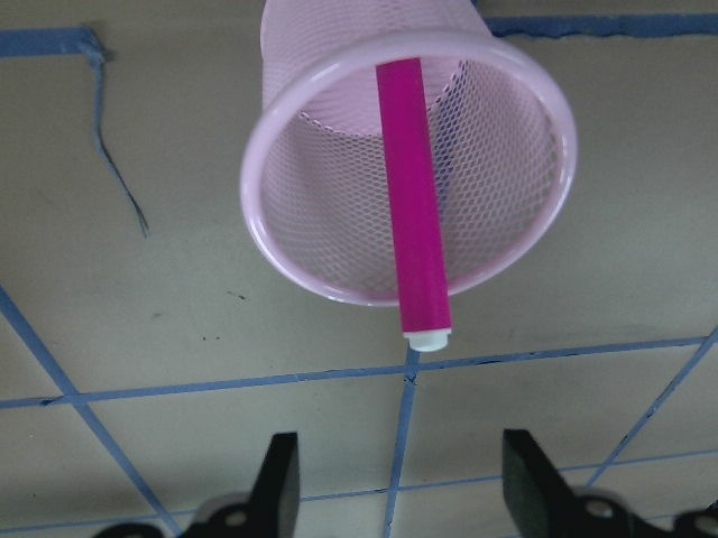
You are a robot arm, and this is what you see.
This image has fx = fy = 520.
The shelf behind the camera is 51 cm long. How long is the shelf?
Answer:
51 cm
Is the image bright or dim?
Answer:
Fairly dim
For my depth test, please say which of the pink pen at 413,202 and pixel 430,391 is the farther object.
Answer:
pixel 430,391
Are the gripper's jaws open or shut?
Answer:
Open
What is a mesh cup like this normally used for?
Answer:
Holding pens and pencils
